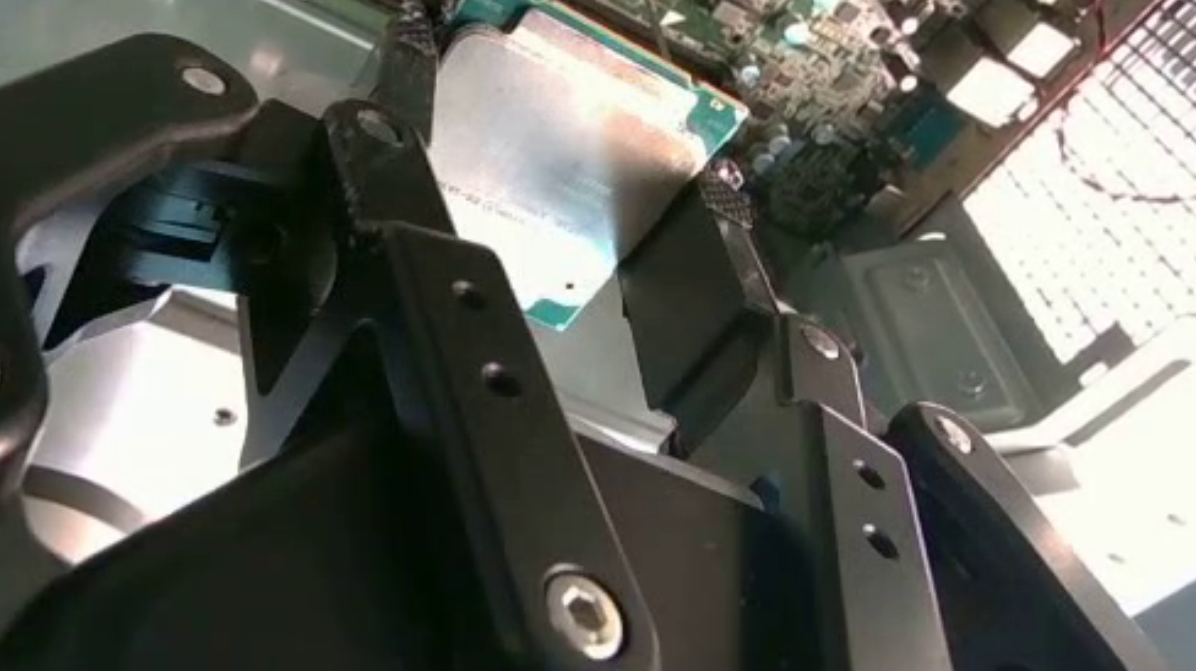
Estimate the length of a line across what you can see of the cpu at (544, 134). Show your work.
Real size ≈ 4.4 cm
Edges: (448, 52), (651, 225)
Apparent size = √((651 − 448)² + (225 − 52)²) = 267 px
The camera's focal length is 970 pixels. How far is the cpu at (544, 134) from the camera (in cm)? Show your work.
Distance from the camera = focal length × real size ÷ apparent size = 970 × 4.4 ÷ 267 = 16.0 cm
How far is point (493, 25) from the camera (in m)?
0.151
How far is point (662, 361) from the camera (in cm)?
14.2
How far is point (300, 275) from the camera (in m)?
0.111
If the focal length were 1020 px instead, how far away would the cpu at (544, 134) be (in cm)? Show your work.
Distance from the camera = focal length × real size ÷ apparent size = 1020 × 4.4 ÷ 267 = 16.8 cm
